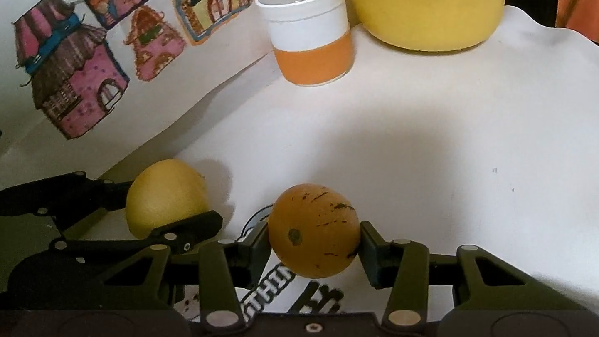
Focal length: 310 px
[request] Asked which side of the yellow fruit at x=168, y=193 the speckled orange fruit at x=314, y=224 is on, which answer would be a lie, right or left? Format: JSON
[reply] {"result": "left"}
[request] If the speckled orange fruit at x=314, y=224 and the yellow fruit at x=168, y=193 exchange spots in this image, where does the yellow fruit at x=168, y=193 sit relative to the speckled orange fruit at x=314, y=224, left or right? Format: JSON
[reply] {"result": "right"}
